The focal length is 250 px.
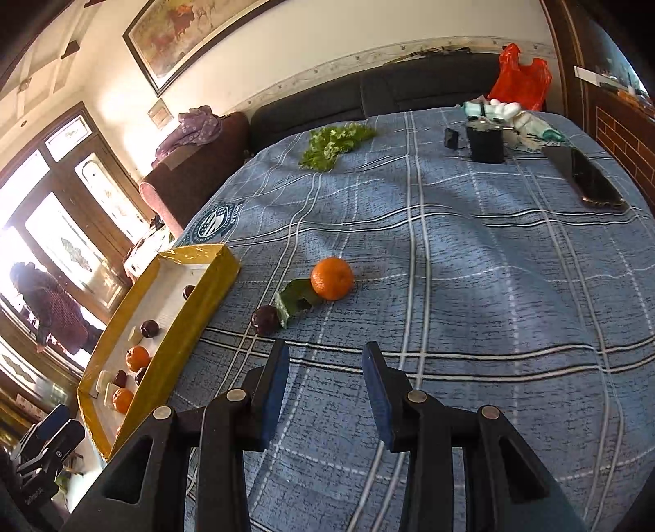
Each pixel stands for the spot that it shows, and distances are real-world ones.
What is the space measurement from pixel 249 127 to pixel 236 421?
1891 mm

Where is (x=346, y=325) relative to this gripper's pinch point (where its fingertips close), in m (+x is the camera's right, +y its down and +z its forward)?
(0.017, -0.002, 0.074)

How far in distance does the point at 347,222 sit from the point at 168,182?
132.8 cm

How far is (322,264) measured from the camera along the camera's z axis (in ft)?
0.703

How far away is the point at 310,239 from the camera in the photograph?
28.3 cm

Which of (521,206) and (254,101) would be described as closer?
(521,206)

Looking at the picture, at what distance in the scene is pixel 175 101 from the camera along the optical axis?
152.1cm

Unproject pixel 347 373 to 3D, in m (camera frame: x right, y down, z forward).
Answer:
(0.017, 0.066, 0.176)

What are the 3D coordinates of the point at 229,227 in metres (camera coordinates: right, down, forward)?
(-0.170, -0.100, 0.423)

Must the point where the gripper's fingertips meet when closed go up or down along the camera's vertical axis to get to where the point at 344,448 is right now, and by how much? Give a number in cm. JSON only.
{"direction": "down", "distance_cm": 7.2}

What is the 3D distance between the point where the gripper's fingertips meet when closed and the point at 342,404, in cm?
5.9

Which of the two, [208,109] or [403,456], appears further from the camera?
[208,109]

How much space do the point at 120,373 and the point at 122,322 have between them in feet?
0.393

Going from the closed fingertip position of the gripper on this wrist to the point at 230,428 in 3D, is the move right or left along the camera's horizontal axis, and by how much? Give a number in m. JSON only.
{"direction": "left", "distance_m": 0.028}

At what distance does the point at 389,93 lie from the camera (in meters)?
1.027

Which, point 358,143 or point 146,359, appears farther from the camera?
point 358,143

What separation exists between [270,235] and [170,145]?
1424 millimetres

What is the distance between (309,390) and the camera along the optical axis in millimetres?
177

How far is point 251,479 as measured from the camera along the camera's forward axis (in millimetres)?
139

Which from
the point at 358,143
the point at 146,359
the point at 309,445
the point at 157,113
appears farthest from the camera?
the point at 157,113

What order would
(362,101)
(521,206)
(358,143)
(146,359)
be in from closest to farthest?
(521,206) < (146,359) < (358,143) < (362,101)

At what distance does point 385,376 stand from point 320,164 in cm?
41.5

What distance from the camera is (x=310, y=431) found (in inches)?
6.09

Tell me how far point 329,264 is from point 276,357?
0.125 metres

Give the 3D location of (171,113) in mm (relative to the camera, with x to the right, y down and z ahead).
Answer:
(-1425, -1588, 1636)

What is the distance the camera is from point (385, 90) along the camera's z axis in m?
1.025

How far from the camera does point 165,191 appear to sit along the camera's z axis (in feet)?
3.720
